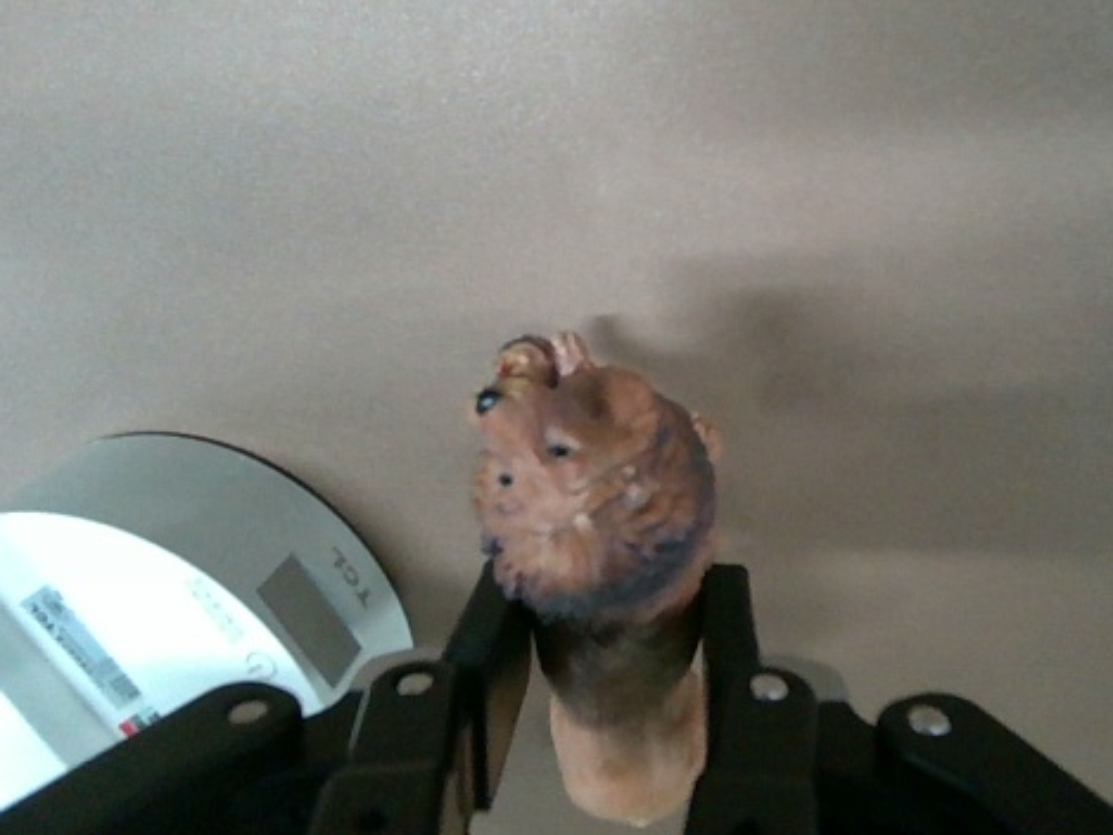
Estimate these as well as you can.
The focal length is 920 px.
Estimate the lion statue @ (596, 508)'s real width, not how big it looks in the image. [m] roughly 0.031 m
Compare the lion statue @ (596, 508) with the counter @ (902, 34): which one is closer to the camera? Closer: the lion statue
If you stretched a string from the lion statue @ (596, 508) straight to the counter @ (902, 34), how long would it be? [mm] I get 100 mm.
